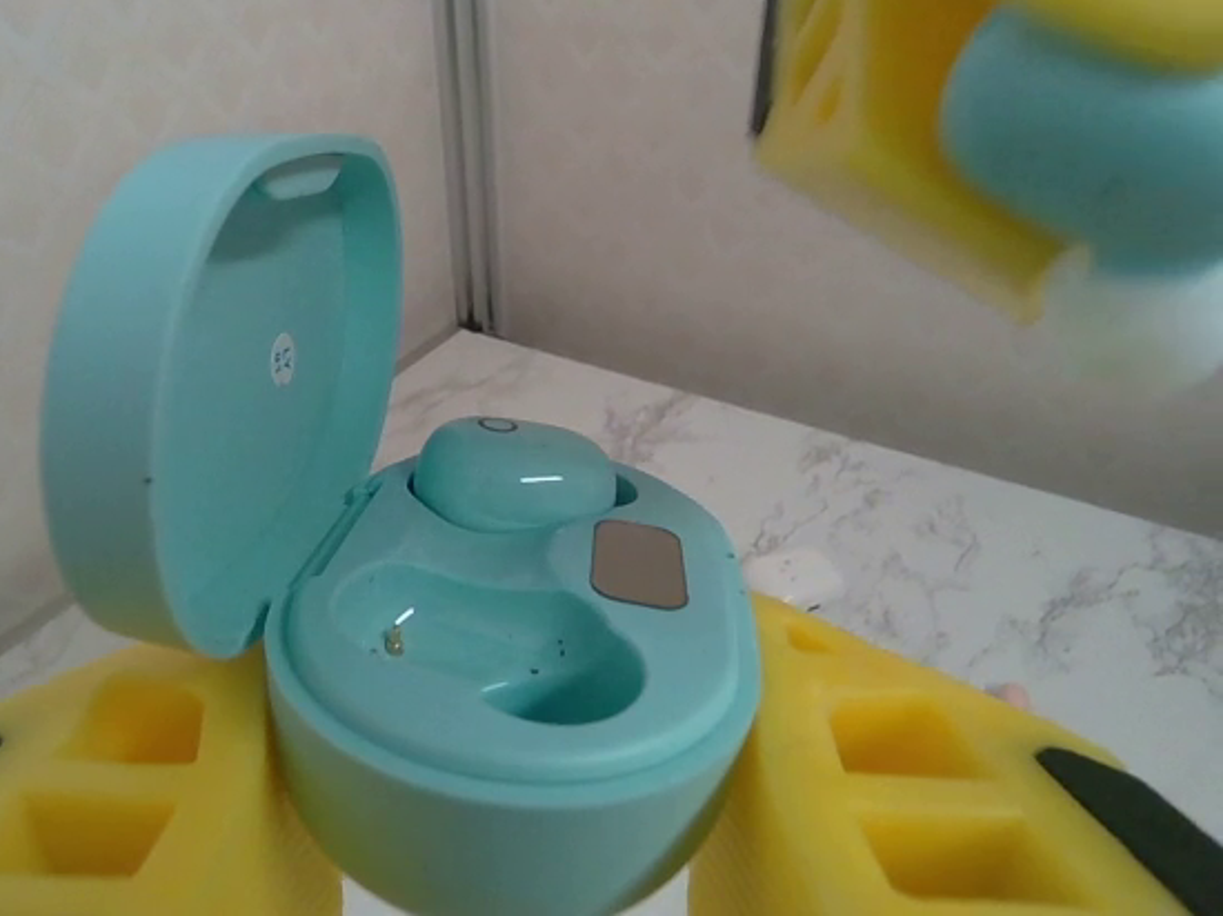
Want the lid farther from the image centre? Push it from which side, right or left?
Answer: right
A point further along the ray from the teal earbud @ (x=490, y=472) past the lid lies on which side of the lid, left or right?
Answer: left
